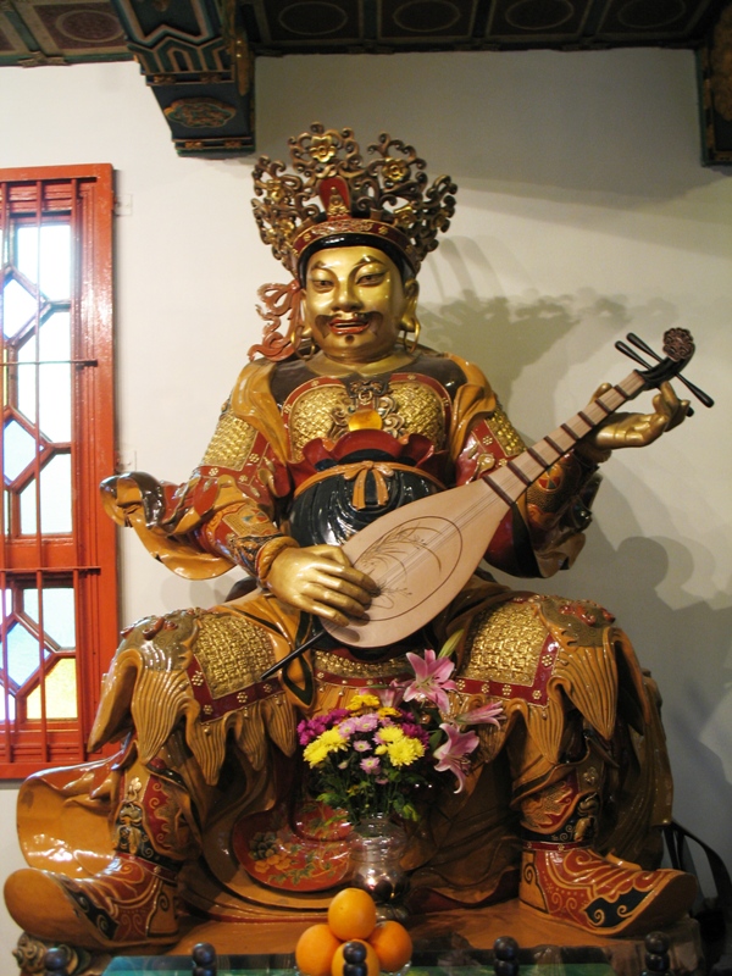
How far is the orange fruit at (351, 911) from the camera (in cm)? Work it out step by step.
Edges: (351, 887), (351, 940)
True span ≈ 8.0 cm
Span in pixels = 940 - 887 = 53 px
Focal length ≈ 1080 px
Distance from the camera = focal length × true span / span in pixels = 1080 × 8.0 / 53 = 163.0 cm
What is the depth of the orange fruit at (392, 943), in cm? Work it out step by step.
Edges: (390, 920), (390, 972)
True span ≈ 8.0 cm
Span in pixels = 972 - 920 = 52 px
Distance from the camera = focal length × true span / span in pixels = 1080 × 8.0 / 52 = 166.2 cm
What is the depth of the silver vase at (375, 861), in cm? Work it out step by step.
Edges: (380, 814), (384, 918)
True span ≈ 19.7 cm
Span in pixels = √((384 - 380)² + (918 - 814)²) = 104 px
Distance from the camera = focal length × true span / span in pixels = 1080 × 19.7 / 104 = 204.6 cm
